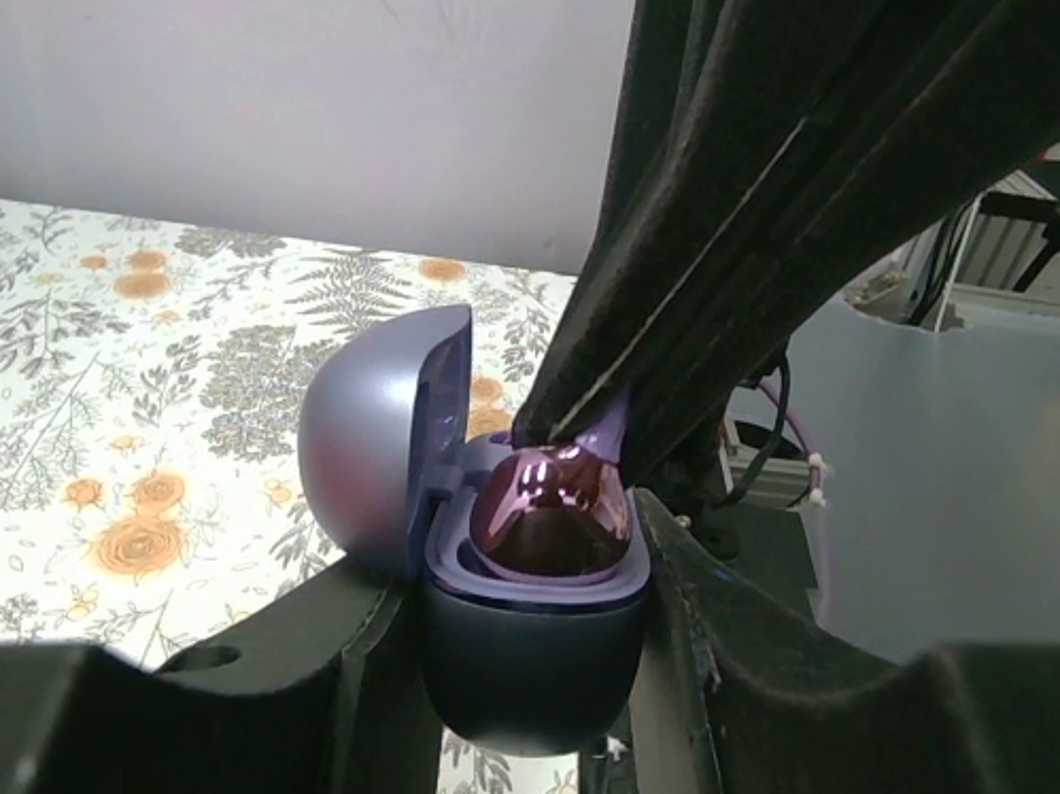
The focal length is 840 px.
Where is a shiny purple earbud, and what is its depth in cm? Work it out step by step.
Location: (551, 510)
Endpoints: (479, 494), (624, 489)
Apparent size = √((624 - 479)² + (494 - 489)²) = 145 px
Physical size ≈ 1.7 cm
Distance from the camera = focal length × physical size / apparent size = 840 × 1.7 / 145 = 9.8 cm
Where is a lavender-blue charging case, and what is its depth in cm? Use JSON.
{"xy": [527, 663], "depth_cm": 8.9}
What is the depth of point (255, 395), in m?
0.550
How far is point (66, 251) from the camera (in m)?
0.667
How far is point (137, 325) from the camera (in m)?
0.596
